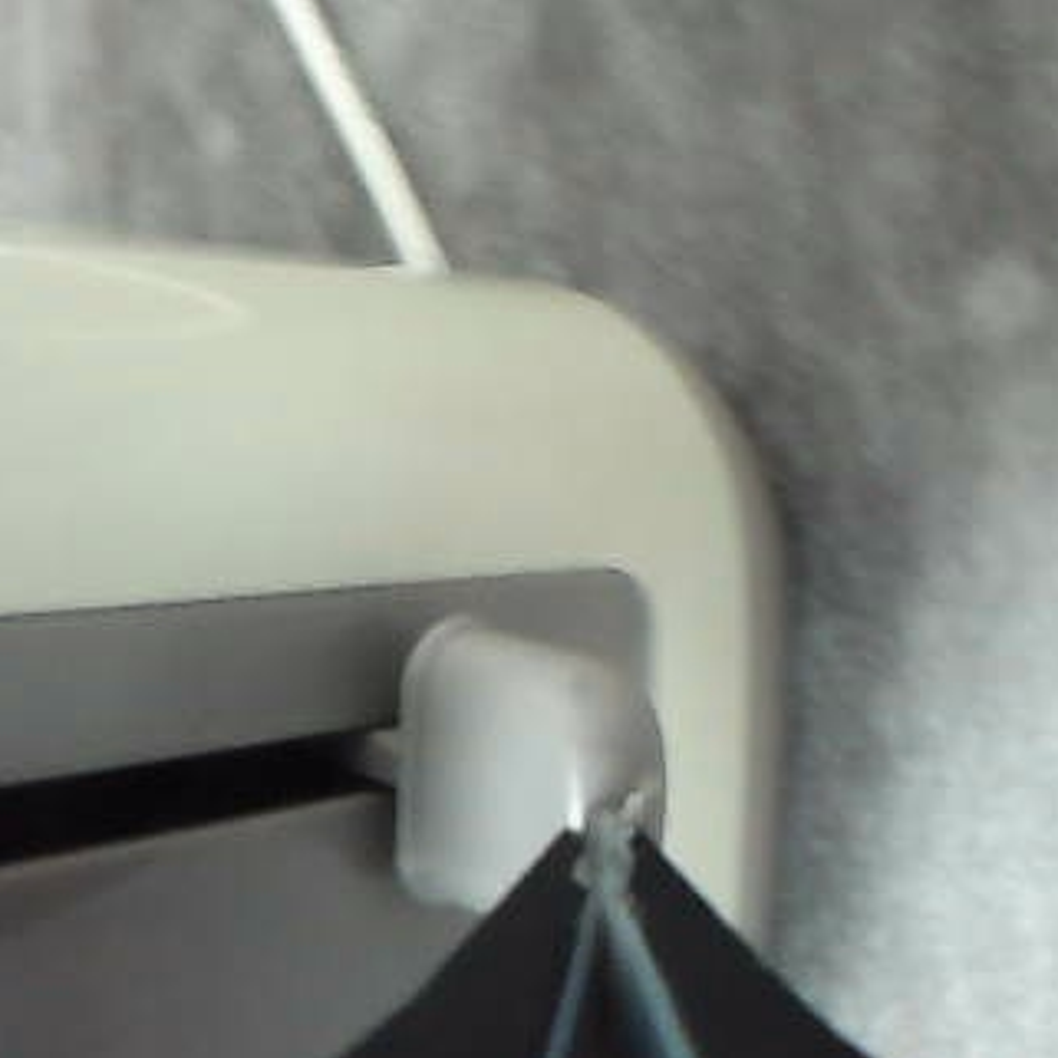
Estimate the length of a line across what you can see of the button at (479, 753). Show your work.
Physical span ≈ 2.7 cm
Opposite edges: (396, 816), (602, 661)
Apparent span = √((602 - 396)² + (816 - 661)²) = 258 px
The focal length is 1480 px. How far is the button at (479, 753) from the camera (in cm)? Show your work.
Distance = focal length × physical span / apparent span = 1480 × 2.7 / 258 = 15.5 cm
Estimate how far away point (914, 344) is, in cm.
20.2
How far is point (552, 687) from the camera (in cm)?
14.3
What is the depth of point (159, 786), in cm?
14.2
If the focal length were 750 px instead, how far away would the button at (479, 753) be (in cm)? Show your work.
Distance = focal length × physical span / apparent span = 750 × 2.7 / 258 = 7.8 cm
